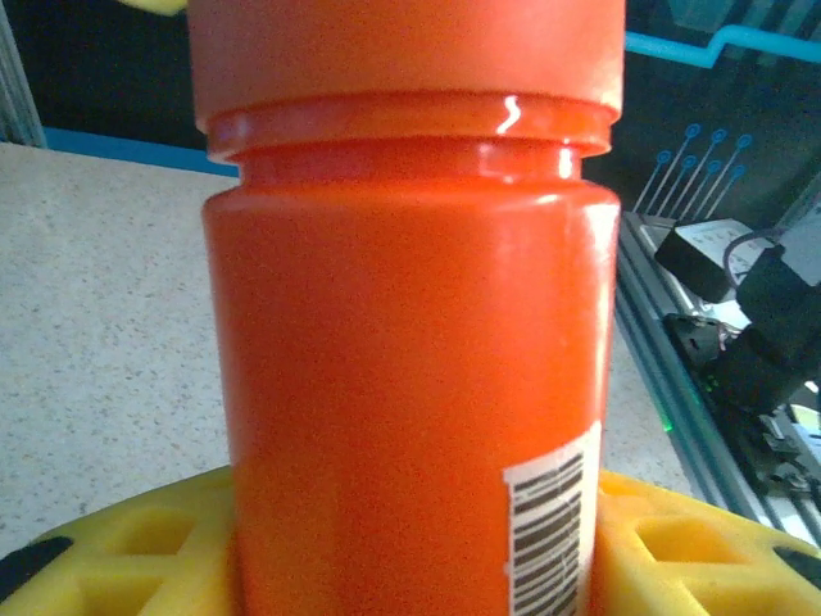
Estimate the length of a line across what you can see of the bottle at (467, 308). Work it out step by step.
True size ≈ 4.7 cm
Endpoints: (214, 308), (612, 308)
Size in the image = 612 − 214 = 398 px
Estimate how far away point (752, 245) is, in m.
0.616
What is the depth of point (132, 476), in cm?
31.0
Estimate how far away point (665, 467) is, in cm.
38.9
